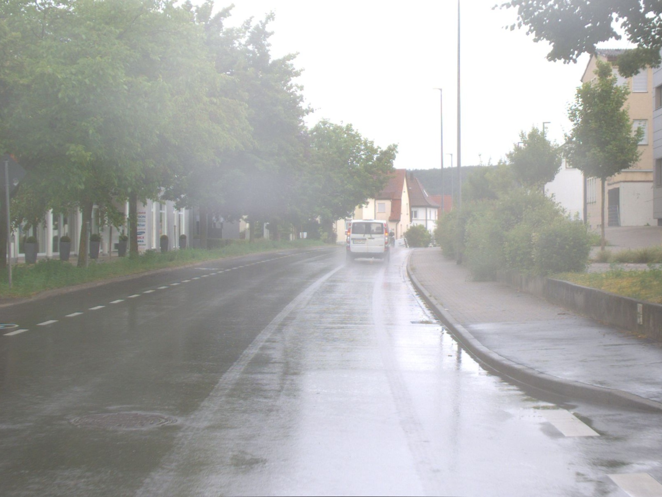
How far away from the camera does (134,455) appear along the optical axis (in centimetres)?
948

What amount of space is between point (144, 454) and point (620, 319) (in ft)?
35.3

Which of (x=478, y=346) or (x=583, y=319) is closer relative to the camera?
(x=478, y=346)

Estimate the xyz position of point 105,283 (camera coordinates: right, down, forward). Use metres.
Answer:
(-5.24, 0.80, 32.96)

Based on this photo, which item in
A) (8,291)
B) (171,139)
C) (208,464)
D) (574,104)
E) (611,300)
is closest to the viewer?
(208,464)

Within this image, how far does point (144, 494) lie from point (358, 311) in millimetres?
52012

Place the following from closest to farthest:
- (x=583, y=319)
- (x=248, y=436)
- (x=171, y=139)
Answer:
(x=248, y=436), (x=583, y=319), (x=171, y=139)

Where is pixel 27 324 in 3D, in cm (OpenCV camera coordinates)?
(-446, 111, 2081)

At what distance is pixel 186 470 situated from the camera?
351 inches

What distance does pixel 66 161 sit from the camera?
33944 millimetres

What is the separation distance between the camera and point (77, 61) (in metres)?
29.1

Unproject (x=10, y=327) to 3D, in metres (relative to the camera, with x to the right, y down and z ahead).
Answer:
(-4.57, 1.12, 20.24)

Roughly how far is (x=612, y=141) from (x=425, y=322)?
16.3 m

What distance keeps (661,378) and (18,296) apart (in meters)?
16.8

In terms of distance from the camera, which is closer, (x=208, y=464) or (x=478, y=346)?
(x=208, y=464)

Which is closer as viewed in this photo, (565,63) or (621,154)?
(565,63)

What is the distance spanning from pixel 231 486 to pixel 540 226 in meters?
20.8

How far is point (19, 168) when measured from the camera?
93.2 ft

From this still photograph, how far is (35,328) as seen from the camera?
19931mm

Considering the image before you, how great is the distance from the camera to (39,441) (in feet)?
32.6

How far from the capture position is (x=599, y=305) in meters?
20.9

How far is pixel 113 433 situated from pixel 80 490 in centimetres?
199

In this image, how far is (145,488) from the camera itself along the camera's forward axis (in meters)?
8.17
